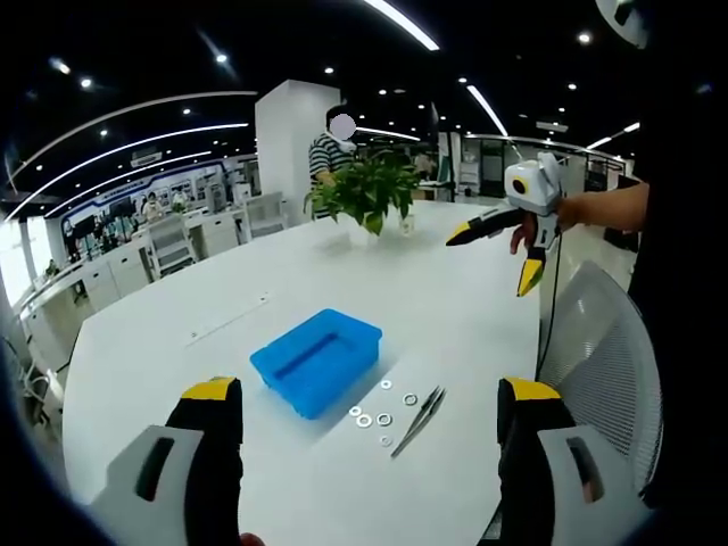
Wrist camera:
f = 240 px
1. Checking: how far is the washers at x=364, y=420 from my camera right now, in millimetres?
261 millimetres.
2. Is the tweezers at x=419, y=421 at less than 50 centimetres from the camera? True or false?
True.
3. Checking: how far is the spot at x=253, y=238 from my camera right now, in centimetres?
242.5 centimetres.
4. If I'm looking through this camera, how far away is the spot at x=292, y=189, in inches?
123.8 inches.
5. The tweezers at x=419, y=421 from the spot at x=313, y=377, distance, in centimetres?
16.7 centimetres.
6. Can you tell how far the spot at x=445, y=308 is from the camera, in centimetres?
47.7 centimetres.
